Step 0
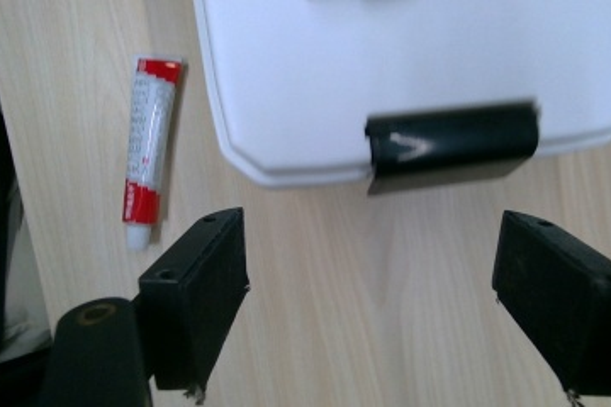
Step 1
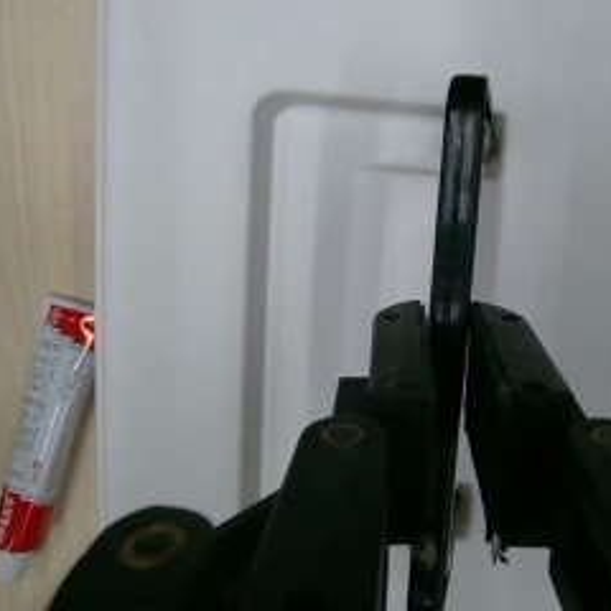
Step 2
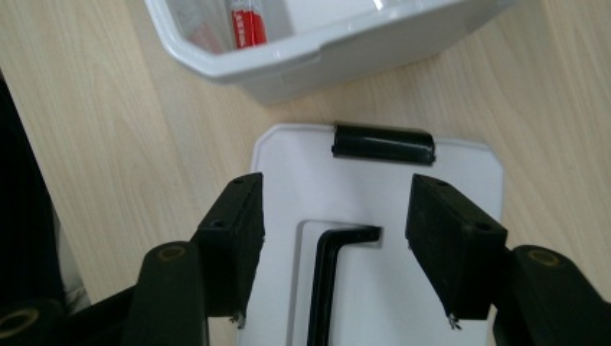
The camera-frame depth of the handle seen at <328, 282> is 20.5 centimetres.
